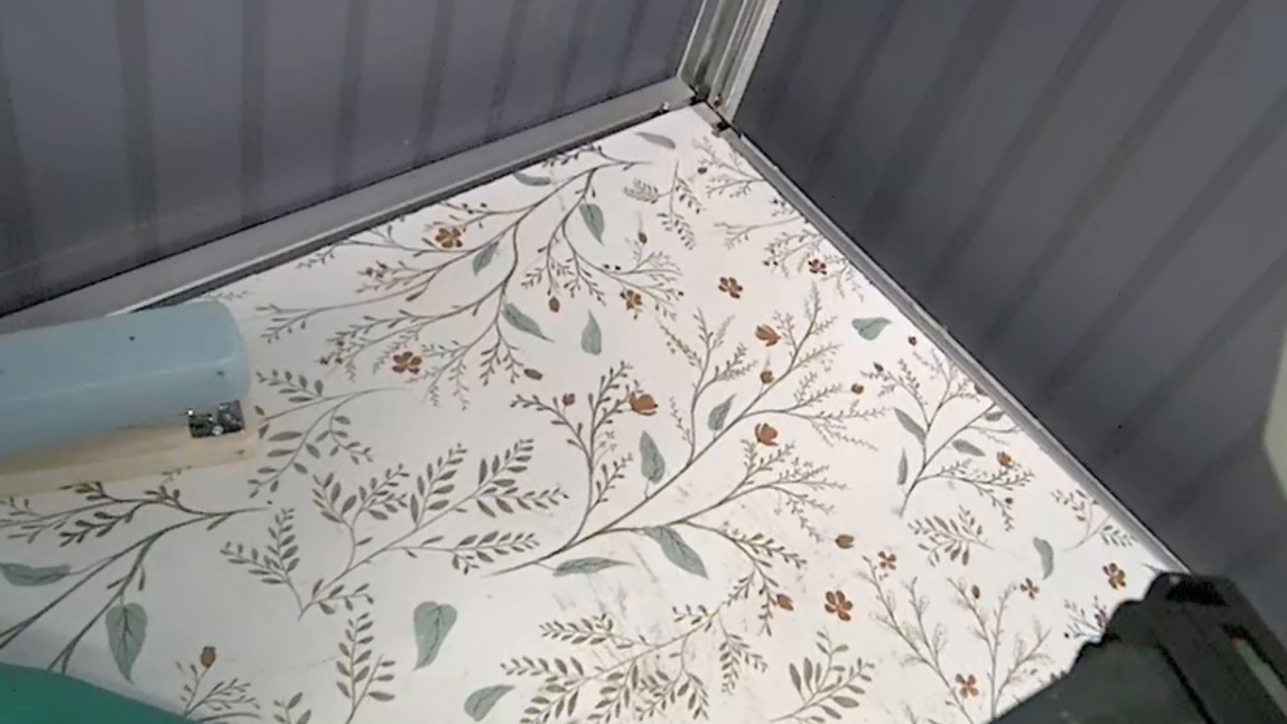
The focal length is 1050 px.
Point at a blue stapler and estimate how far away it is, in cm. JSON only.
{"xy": [103, 399], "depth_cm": 42.1}
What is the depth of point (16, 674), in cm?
36.8
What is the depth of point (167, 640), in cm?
42.4
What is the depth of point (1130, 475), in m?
0.741
